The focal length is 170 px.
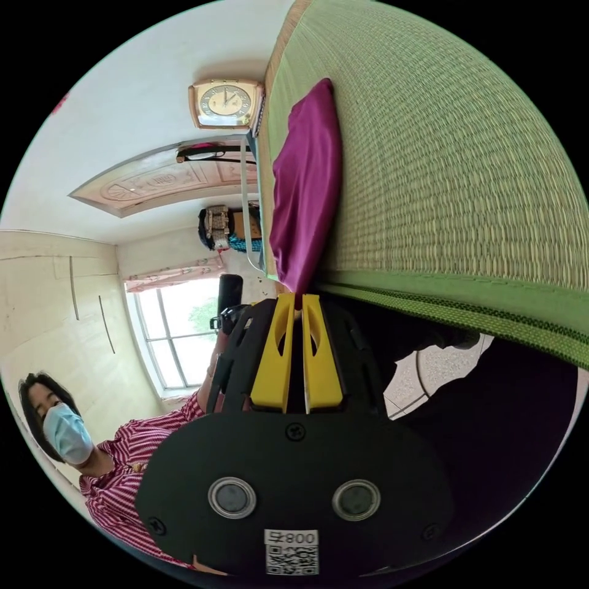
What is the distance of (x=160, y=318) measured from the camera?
293.3 centimetres

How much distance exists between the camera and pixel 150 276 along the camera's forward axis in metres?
2.50

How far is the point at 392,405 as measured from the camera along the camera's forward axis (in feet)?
2.83

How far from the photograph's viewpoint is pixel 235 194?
1833mm

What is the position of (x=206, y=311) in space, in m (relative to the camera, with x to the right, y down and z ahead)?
(-1.804, 0.270, 3.172)

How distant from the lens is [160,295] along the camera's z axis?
284.8 cm

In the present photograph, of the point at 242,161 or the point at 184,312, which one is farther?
the point at 184,312

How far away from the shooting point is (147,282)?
2524 mm

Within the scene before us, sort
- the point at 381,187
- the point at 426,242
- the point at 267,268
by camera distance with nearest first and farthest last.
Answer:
the point at 426,242, the point at 381,187, the point at 267,268

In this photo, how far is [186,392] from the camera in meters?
3.10

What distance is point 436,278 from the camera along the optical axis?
0.08m

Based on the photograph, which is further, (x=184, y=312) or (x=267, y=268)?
(x=184, y=312)

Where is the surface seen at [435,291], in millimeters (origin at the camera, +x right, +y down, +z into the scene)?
(85, -4, 85)

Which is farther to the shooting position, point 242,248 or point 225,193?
point 242,248

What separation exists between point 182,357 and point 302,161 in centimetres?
420.2

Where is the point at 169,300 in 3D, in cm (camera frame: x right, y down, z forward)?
(-256.1, 3.8, 291.1)

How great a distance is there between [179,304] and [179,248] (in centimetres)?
110.0

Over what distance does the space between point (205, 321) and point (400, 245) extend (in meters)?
3.68

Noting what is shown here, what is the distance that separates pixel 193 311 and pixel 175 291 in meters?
0.55

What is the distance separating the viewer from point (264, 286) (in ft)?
10.46

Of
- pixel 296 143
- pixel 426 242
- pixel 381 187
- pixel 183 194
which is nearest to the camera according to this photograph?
pixel 426 242

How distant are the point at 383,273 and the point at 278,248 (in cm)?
29.2

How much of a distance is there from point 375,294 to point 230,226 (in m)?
2.49
